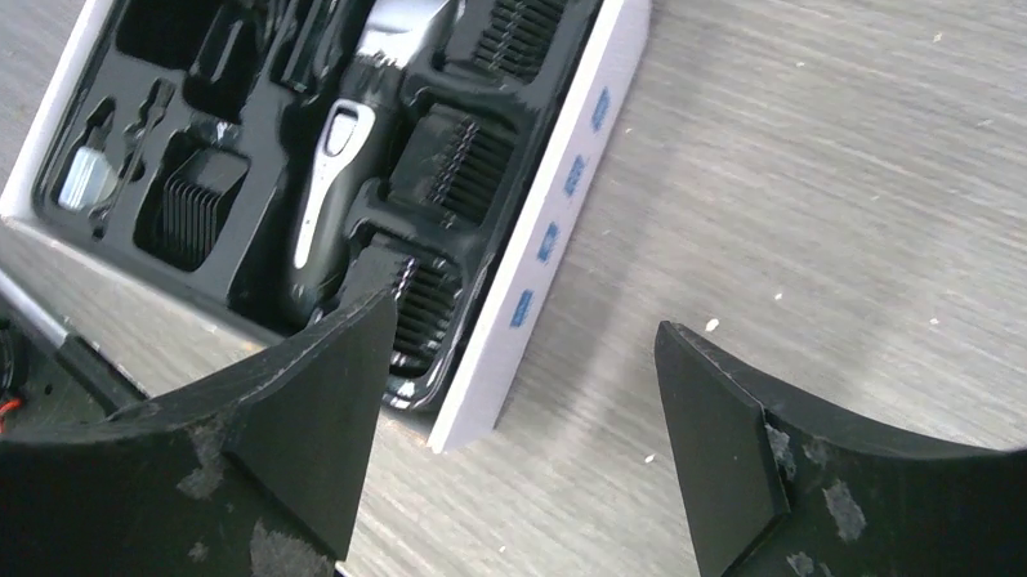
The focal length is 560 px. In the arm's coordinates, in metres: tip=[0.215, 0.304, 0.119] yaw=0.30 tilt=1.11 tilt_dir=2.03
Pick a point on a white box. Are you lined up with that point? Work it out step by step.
White box: at (558, 191)
Where the gripper would land, going straight down: (592, 352)
Error right in the image ≈ -0.003 m
Error up in the image ≈ 0.059 m
Image right, in the arm's axes = (cos(yaw), sin(yaw)) = (cos(0.30), sin(0.30)) = (0.955, 0.296)
Image up, in the arm's axes = (-sin(yaw), cos(yaw)) = (-0.296, 0.955)
Move = error right × image right + error up × image up = -0.003 × (0.955, 0.296) + 0.059 × (-0.296, 0.955) = (-0.020, 0.055) m
Goal = tip + move = (0.215, 0.304) + (-0.020, 0.055) = (0.195, 0.359) m
Distance to move = √((-0.020)² + 0.055²) = 0.059 m
Lined up (within 0.02 m)? 0.059 ≥ 0.02, so no
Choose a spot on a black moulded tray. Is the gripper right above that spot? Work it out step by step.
Black moulded tray: at (418, 88)
Where the gripper would land, going straight down: (592, 352)
Error right in the image ≈ -0.062 m
Error up in the image ≈ 0.108 m
Image right, in the arm's axes = (cos(yaw), sin(yaw)) = (cos(0.30), sin(0.30)) = (0.955, 0.296)
Image up, in the arm's axes = (-sin(yaw), cos(yaw)) = (-0.296, 0.955)
Move = error right × image right + error up × image up = -0.062 × (0.955, 0.296) + 0.108 × (-0.296, 0.955) = (-0.091, 0.085) m
Goal = tip + move = (0.215, 0.304) + (-0.091, 0.085) = (0.124, 0.389) m
Distance to move = √((-0.091)² + 0.085²) = 0.125 m
Lined up (within 0.02 m)? 0.125 ≥ 0.02, so no
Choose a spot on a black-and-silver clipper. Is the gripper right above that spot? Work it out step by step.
Black-and-silver clipper: at (342, 171)
Where the gripper would land, going straight down: (592, 352)
Error right in the image ≈ -0.096 m
Error up in the image ≈ 0.075 m
Image right, in the arm's axes = (cos(yaw), sin(yaw)) = (cos(0.30), sin(0.30)) = (0.955, 0.296)
Image up, in the arm's axes = (-sin(yaw), cos(yaw)) = (-0.296, 0.955)
Move = error right × image right + error up × image up = -0.096 × (0.955, 0.296) + 0.075 × (-0.296, 0.955) = (-0.114, 0.043) m
Goal = tip + move = (0.215, 0.304) + (-0.114, 0.043) = (0.101, 0.347) m
Distance to move = √((-0.114)² + 0.043²) = 0.122 m
Lined up (within 0.02 m)? 0.122 ≥ 0.02, so no
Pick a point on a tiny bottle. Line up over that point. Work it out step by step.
Tiny bottle: at (81, 178)
Where the gripper would land, going straight down: (592, 352)
Error right in the image ≈ -0.245 m
Error up in the image ≈ 0.085 m
Image right, in the arm's axes = (cos(yaw), sin(yaw)) = (cos(0.30), sin(0.30)) = (0.955, 0.296)
Image up, in the arm's axes = (-sin(yaw), cos(yaw)) = (-0.296, 0.955)
Move = error right × image right + error up × image up = -0.245 × (0.955, 0.296) + 0.085 × (-0.296, 0.955) = (-0.259, 0.009) m
Goal = tip + move = (0.215, 0.304) + (-0.259, 0.009) = (-0.044, 0.313) m
Distance to move = √((-0.259)² + 0.009²) = 0.259 m
Lined up before moving (within 0.02 m)? 0.259 ≥ 0.02, so no
